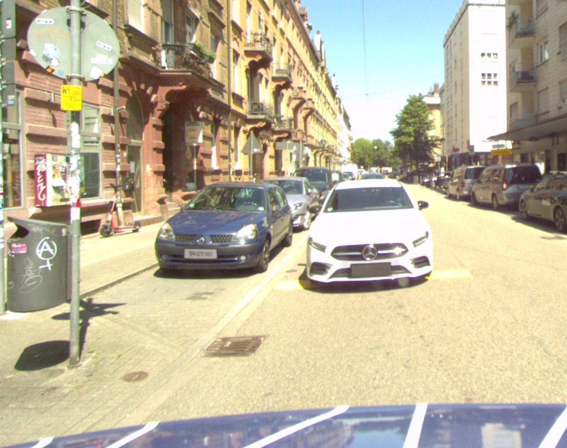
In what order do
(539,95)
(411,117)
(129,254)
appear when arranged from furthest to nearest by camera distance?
(411,117) → (539,95) → (129,254)

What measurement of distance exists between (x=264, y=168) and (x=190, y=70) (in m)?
11.0

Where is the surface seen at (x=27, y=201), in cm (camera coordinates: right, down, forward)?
(-460, -51, 1055)

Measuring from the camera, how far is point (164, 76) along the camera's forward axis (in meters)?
14.4

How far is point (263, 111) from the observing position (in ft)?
80.1

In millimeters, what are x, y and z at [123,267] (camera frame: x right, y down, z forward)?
(-2530, 701, 9073)

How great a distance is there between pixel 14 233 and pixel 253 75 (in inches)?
686

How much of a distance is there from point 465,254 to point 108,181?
8.82m

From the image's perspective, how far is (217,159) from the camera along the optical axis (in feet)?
68.6

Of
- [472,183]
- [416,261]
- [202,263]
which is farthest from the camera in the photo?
[472,183]

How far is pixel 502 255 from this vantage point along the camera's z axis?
7984 mm

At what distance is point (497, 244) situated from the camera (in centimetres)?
932

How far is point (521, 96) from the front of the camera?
25588 mm

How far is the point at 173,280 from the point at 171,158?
32.8 ft

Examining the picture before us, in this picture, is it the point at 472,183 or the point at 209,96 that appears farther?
the point at 472,183

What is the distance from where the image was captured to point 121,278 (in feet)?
26.9

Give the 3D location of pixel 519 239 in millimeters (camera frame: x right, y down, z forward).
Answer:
(5621, 456, 9799)

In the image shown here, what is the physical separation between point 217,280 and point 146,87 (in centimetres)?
912

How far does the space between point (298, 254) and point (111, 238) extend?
4.50m

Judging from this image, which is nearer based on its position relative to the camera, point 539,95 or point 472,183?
point 472,183

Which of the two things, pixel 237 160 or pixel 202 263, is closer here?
pixel 202 263

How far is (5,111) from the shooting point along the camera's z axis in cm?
981

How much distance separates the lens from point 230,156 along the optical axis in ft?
70.0
